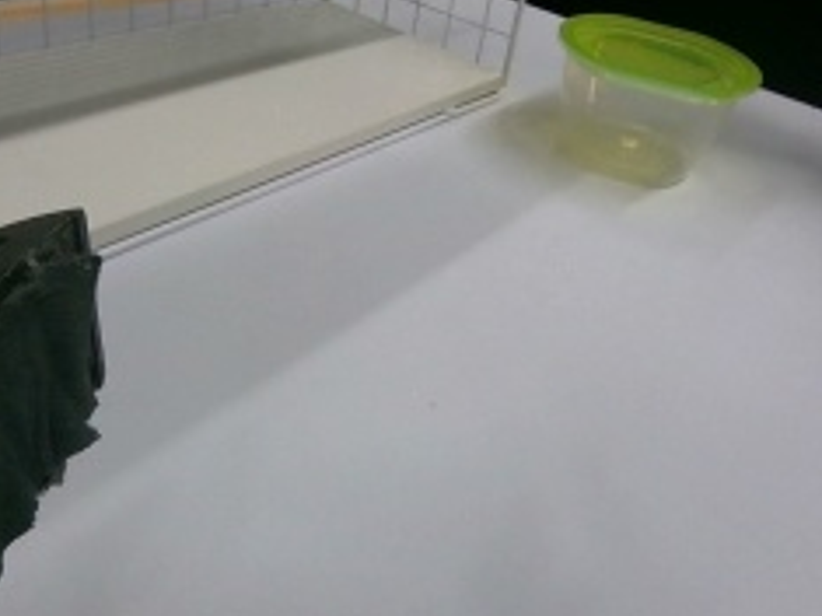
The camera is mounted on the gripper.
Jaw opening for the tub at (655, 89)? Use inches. 3.1 inches
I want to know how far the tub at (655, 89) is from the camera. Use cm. 36.2 centimeters
